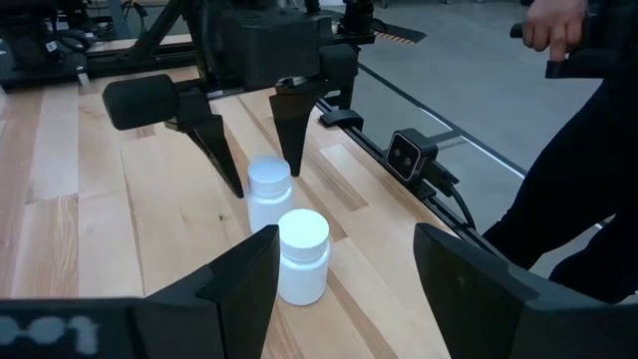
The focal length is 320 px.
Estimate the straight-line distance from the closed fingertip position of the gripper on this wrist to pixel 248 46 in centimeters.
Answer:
12.7

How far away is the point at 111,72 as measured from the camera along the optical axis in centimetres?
53.5

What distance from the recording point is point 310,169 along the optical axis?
383 millimetres

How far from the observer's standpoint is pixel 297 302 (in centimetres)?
24.9

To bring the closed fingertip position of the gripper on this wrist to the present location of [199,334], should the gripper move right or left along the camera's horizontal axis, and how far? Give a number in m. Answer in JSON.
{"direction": "left", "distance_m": 0.030}

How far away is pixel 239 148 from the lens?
0.406 m

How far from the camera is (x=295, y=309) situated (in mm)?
249

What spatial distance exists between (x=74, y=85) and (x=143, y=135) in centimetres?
21.0

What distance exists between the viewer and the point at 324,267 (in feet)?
0.767

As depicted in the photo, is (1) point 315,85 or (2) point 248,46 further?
(1) point 315,85

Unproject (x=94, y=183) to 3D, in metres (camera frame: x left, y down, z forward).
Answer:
(0.241, 0.001, 0.340)

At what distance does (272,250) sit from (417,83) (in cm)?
284.9

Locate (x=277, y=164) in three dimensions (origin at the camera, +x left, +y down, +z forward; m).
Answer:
(0.037, -0.016, 0.272)

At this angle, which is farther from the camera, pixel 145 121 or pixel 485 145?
pixel 485 145

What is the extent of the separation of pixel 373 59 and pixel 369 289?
121.87 inches

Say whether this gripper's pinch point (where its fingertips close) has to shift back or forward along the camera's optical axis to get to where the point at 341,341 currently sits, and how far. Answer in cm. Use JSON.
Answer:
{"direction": "forward", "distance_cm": 12.3}

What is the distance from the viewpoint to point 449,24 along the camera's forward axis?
4192 millimetres

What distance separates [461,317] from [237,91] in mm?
209

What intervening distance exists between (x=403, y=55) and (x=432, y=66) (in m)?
0.345

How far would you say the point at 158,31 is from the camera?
53.4 centimetres

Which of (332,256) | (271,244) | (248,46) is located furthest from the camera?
(332,256)

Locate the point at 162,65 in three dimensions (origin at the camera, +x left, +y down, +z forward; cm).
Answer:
(28.1, -20.8, 56.8)

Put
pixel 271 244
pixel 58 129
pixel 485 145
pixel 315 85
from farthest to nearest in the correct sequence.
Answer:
1. pixel 485 145
2. pixel 58 129
3. pixel 315 85
4. pixel 271 244

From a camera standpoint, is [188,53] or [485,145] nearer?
[188,53]

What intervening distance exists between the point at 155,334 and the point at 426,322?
24.7cm

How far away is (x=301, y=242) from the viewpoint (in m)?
0.212

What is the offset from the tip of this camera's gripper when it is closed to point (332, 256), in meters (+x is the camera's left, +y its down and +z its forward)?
(0.000, 0.047, 0.180)
